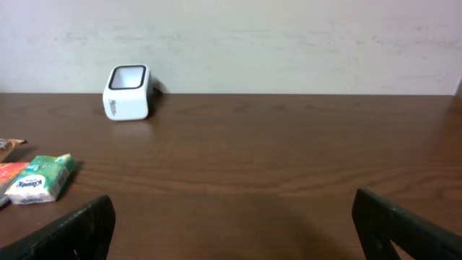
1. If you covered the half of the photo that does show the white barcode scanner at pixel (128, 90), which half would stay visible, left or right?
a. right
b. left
a. right
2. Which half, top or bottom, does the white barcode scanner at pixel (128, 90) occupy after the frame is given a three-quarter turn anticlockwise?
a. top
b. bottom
a. top
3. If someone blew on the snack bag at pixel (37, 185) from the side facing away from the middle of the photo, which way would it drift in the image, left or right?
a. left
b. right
b. right
